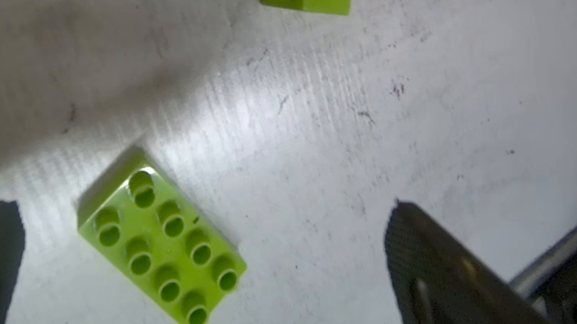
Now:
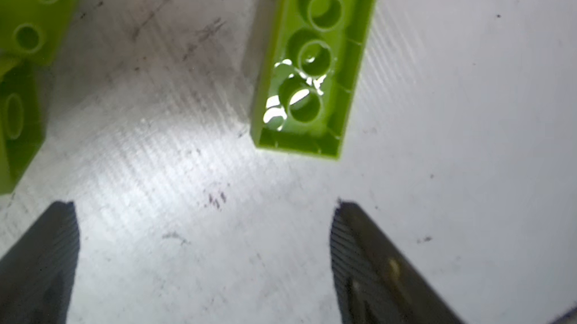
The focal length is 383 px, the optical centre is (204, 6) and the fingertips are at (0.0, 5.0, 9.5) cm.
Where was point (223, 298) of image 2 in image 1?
[387, 176]
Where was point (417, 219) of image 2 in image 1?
[508, 135]
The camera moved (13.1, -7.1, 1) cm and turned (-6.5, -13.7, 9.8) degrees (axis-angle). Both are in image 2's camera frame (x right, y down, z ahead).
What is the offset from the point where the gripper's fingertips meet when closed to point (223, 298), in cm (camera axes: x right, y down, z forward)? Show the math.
In image 1: (387, 176)
Lens distortion: small
With the camera's turn undone = (387, 176) rotated by (6.5, 13.7, -9.8) degrees = (533, 105)
Disparity in x = 533 - 223 = 310 px
Pixels from centre = 533 - 204 = 329 px
Depth = (focal length × move right - pixels from centre × move ahead) / disparity = (383 × 13.1 - 329 × 1) / 310 = (5017.3 - 329) / 310 = 4688.3 / 310 = 15.1 cm
Right of the camera ≈ 0.8 cm
Down from the camera ≈ 10.8 cm
From the fingertips = (right, down, depth) - fingertips = (0.8, 10.8, 15.1) - (0.0, 5.0, 9.5) = (0.8, 5.8, 5.6) cm
Would closing now pinch that exact spot? no
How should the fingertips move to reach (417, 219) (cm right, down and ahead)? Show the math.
In image 1: (508, 135)
Lens distortion: small
With the camera's turn undone = (508, 135) rotated by (6.5, 13.7, -9.8) degrees = (704, 42)
Disparity in x = 704 - 417 = 287 px
Pixels from centre = 704 - 204 = 500 px
Depth = (focal length × move right - pixels from centre × move ahead) / disparity = (383 × 13.1 - 500 × 1) / 287 = (5017.3 - 500) / 287 = 4517.3 / 287 = 15.7 cm
Right of the camera ≈ 8.8 cm
Down from the camera ≈ 8.2 cm
From the fingertips = (right, down, depth) - fingertips = (8.8, 8.2, 15.7) - (0.0, 5.0, 9.5) = (8.8, 3.2, 6.2) cm
Would closing now pinch that exact spot? no
